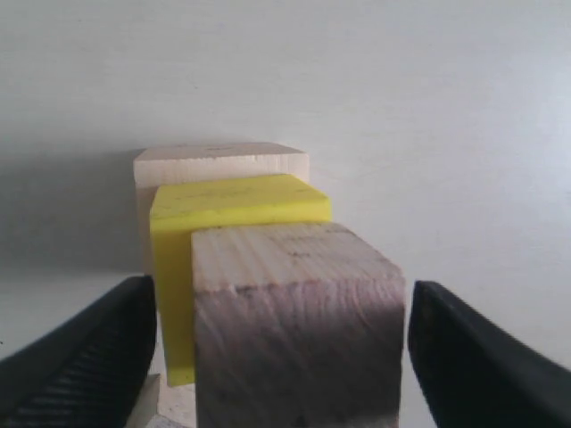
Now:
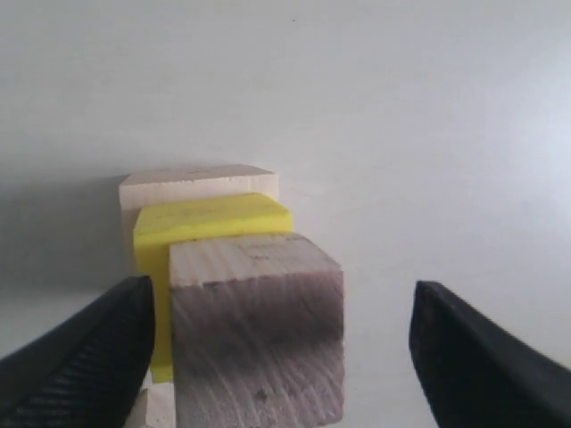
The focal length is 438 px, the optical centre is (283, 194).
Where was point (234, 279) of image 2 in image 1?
[272, 283]
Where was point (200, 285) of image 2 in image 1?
[231, 290]
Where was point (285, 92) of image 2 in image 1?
[316, 62]
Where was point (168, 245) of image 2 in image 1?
[189, 233]
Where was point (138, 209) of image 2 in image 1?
[155, 187]
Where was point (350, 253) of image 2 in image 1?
[379, 242]
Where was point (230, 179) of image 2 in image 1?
[257, 158]
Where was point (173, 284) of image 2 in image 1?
[198, 287]
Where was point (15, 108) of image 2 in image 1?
[21, 71]
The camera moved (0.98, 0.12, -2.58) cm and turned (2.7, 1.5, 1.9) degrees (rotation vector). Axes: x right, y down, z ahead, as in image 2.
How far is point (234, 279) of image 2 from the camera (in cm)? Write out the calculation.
Match in image 1: (272, 283)
Lens distortion: small
Without the rotation = (272, 283) rotated by (-2.7, -1.5, -1.9) degrees = (264, 305)
Disparity in x = 264 - 234 = 30 px
Pixels from centre = 264 - 283 = -19 px
Depth = (focal length * move right - pixels from centre * move ahead) / disparity = (438 * 0.98 - (-19) * (-2.58)) / 30 = (429.24 - 49.02) / 30 = 380.22 / 30 = 12.7 cm
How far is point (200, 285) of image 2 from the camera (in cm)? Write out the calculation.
Match in image 1: (231, 290)
Lens distortion: small
Without the rotation = (231, 290) rotated by (-2.7, -1.5, -1.9) degrees = (222, 314)
Disparity in y = 314 - 285 = 29 px
Pixels from centre = 314 - 194 = 120 px
Depth = (focal length * move down - pixels from centre * move ahead) / disparity = (438 * 0.12 - 120 * (-2.58)) / 29 = (52.56 - (-309.6)) / 29 = 362.16 / 29 = 12.5 cm
